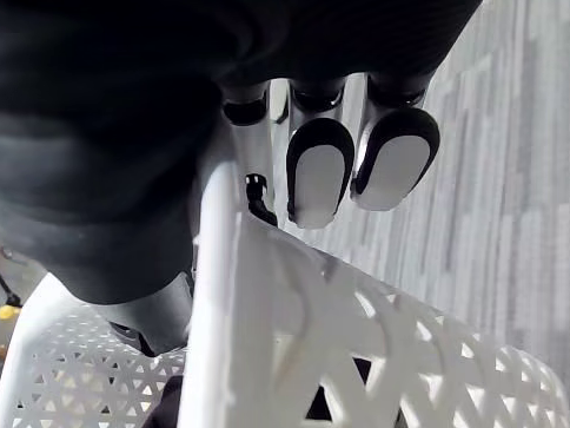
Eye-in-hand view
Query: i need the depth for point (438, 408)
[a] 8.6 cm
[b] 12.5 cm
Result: [a] 8.6 cm
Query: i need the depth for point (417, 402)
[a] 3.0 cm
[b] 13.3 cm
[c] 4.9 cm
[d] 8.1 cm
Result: [d] 8.1 cm
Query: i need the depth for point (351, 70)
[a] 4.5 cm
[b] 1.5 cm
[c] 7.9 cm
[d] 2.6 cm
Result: [c] 7.9 cm
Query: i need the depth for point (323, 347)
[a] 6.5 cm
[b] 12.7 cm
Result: [a] 6.5 cm
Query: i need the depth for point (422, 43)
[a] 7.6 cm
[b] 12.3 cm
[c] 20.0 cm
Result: [a] 7.6 cm
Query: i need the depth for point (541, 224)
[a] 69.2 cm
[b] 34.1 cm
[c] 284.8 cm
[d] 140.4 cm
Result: [a] 69.2 cm
